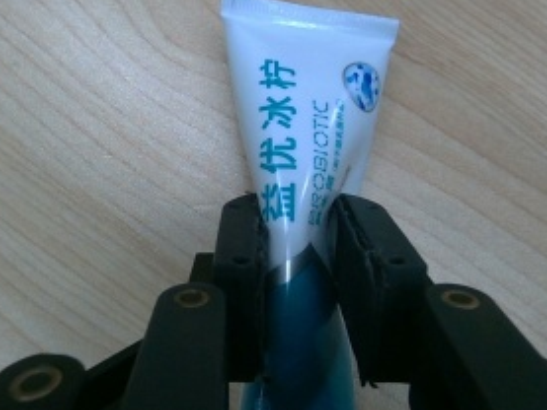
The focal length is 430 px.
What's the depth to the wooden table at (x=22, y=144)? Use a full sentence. The wooden table at (x=22, y=144) is at a depth of 0.113 meters.
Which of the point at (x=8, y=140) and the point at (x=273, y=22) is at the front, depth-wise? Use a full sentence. Comparing the point at (x=8, y=140) and the point at (x=273, y=22), the smaller distance from the camera belongs to the point at (x=273, y=22).
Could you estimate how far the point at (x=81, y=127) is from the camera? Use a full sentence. The point at (x=81, y=127) is at a depth of 0.115 meters.
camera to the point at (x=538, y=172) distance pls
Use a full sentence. The point at (x=538, y=172) has a depth from the camera of 0.125 meters.
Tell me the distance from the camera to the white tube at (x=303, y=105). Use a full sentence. From the lens, the white tube at (x=303, y=105) is about 0.087 meters away.
